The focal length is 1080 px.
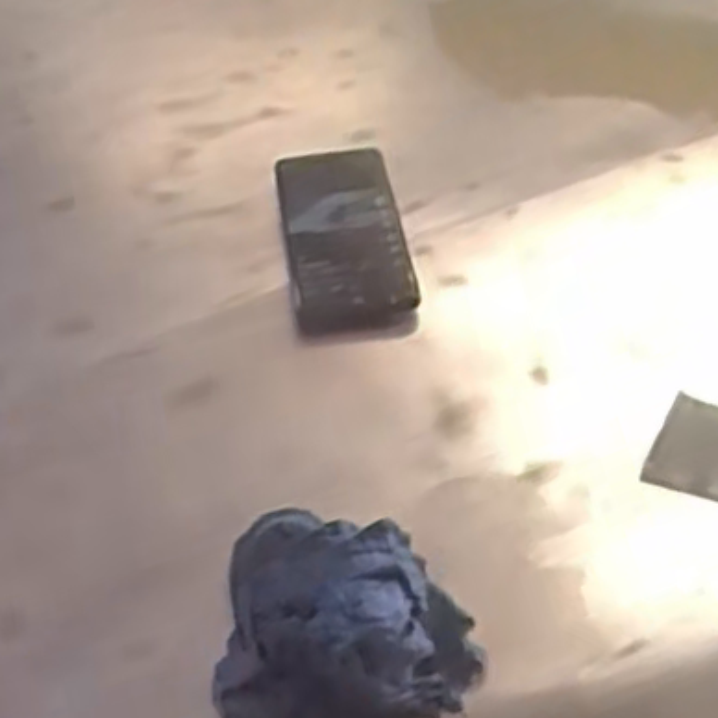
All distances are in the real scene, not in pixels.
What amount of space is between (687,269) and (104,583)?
40.0 centimetres

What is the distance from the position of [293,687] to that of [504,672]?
0.323 ft

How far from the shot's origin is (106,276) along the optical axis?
2.324 feet

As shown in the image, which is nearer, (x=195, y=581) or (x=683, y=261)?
(x=195, y=581)

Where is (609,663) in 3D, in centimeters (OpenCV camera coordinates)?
(11.6, 14.1, 50.4)

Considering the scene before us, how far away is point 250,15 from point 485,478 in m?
0.60

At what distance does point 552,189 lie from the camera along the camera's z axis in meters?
0.76

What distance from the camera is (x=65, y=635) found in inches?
21.52

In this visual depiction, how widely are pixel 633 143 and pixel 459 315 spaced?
0.23 metres

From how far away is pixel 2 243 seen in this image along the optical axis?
2.472 feet

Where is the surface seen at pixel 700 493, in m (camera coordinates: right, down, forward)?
(0.178, 0.070, 0.572)

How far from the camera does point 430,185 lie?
30.43 inches

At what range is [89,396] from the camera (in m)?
0.64

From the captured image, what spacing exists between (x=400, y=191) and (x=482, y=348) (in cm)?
15.9

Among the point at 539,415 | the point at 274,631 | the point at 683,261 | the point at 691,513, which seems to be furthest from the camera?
the point at 683,261

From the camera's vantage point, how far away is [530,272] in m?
0.69

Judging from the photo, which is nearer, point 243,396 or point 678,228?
point 243,396

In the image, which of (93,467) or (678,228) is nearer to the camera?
(93,467)

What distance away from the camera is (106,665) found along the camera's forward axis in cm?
53.3

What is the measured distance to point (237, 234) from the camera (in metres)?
0.74

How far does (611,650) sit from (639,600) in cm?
3.0

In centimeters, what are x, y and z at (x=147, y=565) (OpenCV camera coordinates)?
(-11.2, 10.9, 57.0)

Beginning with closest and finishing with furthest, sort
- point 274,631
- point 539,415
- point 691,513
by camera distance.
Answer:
point 274,631 < point 691,513 < point 539,415
